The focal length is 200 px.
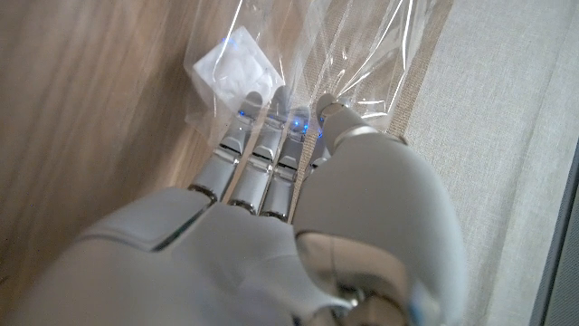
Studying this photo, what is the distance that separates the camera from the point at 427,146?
532 mm

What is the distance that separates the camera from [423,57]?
1.786 feet

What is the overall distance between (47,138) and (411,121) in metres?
0.637

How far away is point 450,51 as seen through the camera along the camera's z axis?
544 millimetres

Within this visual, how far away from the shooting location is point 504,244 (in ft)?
1.684

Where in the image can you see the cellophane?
[363, 45]

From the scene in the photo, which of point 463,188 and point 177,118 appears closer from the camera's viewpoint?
point 177,118

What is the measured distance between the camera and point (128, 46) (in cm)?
11.1

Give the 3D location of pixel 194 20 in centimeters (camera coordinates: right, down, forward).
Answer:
(-6.9, -10.4, 15.3)

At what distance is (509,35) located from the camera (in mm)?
541

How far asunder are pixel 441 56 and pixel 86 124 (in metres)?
0.732

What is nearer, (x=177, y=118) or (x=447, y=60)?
(x=177, y=118)

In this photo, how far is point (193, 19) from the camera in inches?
5.93

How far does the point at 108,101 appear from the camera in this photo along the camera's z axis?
0.110 meters

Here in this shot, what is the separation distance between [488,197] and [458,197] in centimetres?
7.6

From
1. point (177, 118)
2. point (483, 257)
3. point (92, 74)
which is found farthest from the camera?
point (483, 257)

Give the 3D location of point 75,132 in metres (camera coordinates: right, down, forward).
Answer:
(-0.104, -0.016, 0.099)

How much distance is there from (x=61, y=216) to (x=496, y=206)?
78.5 cm
